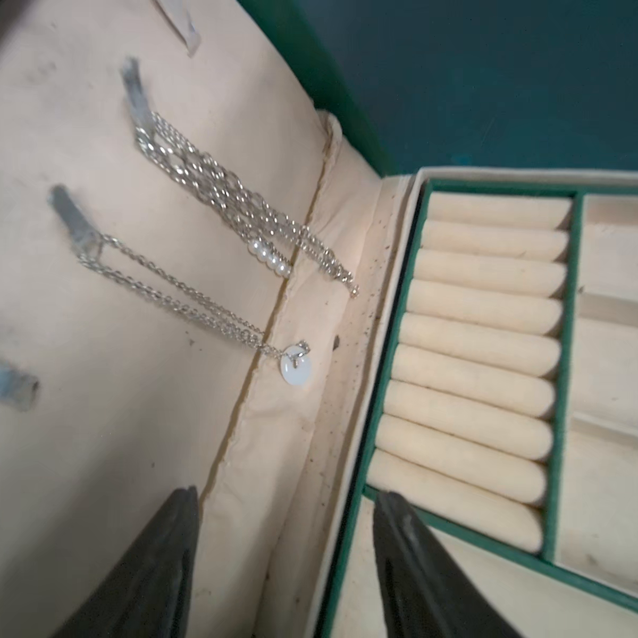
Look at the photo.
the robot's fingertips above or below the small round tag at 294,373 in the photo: Below.
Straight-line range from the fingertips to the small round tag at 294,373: 8 centimeters.
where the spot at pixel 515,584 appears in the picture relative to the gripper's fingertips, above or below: Below.
